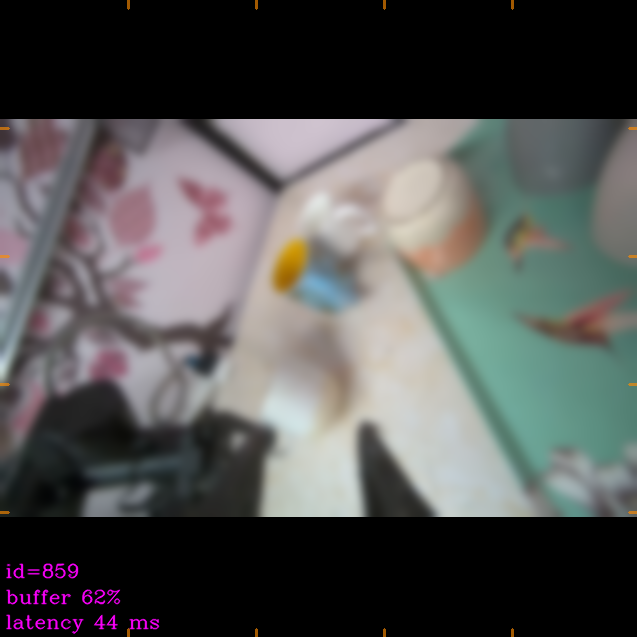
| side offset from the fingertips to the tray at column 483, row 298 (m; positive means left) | -0.186 |
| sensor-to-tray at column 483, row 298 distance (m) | 0.234 |
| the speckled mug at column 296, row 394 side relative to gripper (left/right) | left |
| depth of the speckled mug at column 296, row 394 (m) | 0.279 |
